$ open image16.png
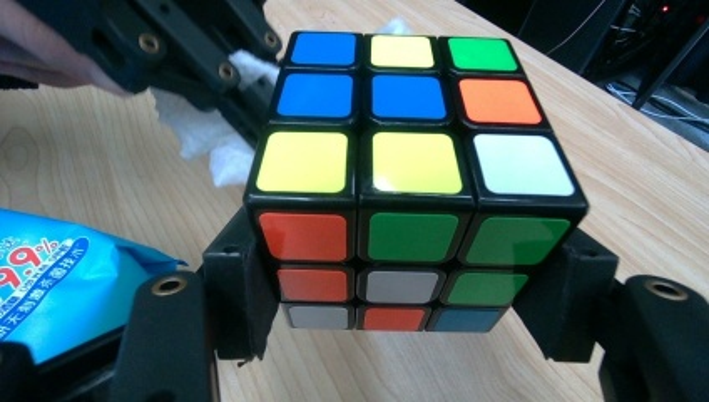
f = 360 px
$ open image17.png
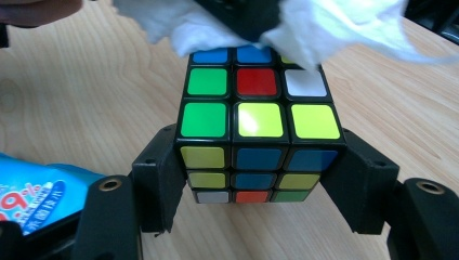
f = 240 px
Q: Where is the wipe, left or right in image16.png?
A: Left
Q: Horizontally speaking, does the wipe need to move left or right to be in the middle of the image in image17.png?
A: Left
